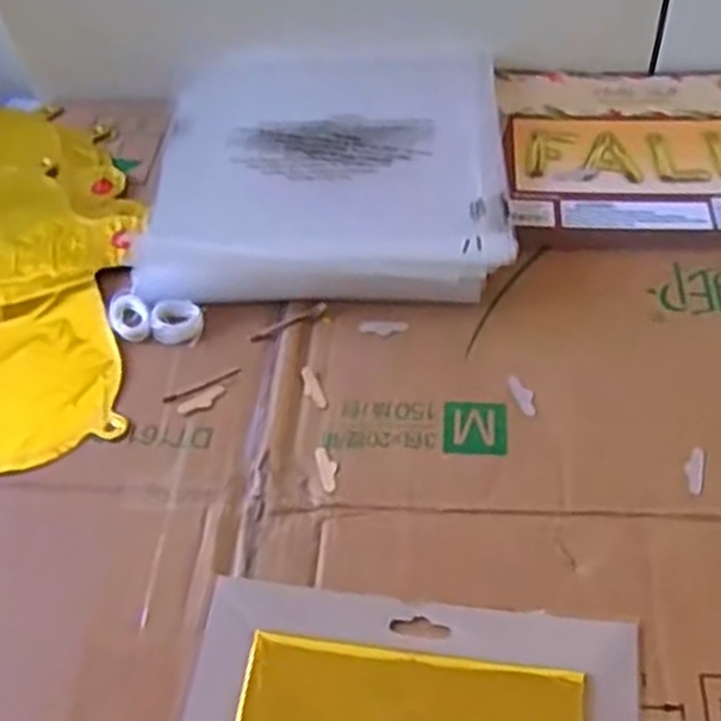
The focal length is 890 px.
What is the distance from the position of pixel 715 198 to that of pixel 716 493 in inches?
8.35

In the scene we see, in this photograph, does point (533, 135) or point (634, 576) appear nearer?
point (634, 576)

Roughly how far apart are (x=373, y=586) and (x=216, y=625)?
0.242 ft

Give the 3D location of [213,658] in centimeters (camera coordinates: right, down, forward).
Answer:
(-6.5, 13.2, 40.3)

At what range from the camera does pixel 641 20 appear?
69.5 cm

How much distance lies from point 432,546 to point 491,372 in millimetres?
113

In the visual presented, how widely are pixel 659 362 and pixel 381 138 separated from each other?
236 millimetres

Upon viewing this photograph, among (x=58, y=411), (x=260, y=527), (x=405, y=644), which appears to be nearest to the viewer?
(x=405, y=644)

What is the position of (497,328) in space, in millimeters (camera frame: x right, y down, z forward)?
(80, -19, 518)

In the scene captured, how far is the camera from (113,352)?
52.1 cm

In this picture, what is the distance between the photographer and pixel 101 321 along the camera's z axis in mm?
536

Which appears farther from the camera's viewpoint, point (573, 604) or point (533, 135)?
point (533, 135)

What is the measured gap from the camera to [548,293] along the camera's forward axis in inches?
20.89

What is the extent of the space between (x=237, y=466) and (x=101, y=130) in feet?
1.07

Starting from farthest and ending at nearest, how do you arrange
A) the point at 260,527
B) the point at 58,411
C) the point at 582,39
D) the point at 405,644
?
the point at 582,39
the point at 58,411
the point at 260,527
the point at 405,644

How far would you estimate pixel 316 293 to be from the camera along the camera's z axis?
53.9cm

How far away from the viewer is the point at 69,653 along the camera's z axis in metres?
0.41

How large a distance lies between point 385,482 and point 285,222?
18.2 cm

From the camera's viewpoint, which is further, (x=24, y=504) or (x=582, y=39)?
(x=582, y=39)

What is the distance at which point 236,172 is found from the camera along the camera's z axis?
1.915 feet

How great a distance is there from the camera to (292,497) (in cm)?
45.5

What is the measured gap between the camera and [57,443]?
0.48m

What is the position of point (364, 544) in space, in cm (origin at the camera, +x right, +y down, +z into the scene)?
(0.2, 8.9, 43.7)
